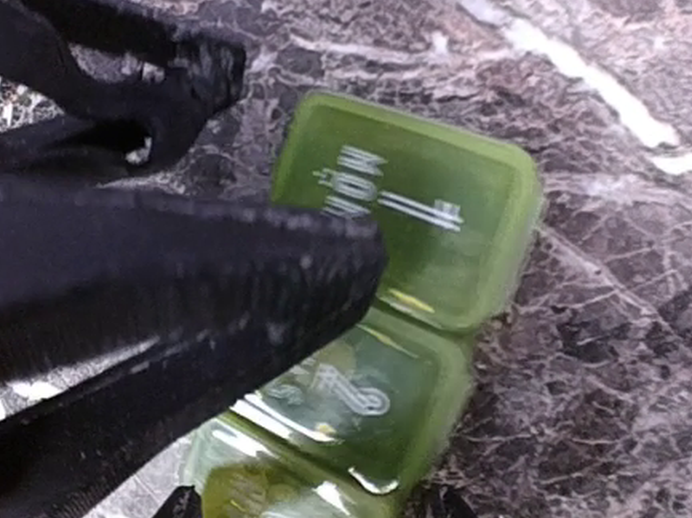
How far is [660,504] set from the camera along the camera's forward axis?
8.8 cm

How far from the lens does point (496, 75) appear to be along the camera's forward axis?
0.098m

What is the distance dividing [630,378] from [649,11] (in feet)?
0.224

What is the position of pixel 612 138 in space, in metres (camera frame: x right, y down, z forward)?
(0.049, -0.021, 0.090)

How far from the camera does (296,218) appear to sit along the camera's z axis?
6.1cm

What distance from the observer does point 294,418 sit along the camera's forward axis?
0.087 m

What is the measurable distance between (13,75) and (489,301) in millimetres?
79

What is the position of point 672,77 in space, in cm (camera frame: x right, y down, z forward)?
(6.1, -3.3, 8.5)

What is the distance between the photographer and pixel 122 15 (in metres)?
0.076

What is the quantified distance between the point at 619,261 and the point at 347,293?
54mm

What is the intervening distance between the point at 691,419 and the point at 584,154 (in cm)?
5.4

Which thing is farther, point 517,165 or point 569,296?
point 569,296

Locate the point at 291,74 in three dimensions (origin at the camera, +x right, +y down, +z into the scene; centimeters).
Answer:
(-1.1, -4.0, 11.3)

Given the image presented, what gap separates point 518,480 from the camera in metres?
0.099

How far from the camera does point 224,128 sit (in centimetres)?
11.9

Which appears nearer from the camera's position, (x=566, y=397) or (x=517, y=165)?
(x=517, y=165)

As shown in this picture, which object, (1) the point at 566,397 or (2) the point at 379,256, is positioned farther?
(1) the point at 566,397

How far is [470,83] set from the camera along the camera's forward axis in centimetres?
9.9

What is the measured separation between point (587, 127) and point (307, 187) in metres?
0.052

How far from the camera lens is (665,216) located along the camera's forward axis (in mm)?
88

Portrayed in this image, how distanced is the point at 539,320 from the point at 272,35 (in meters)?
0.082
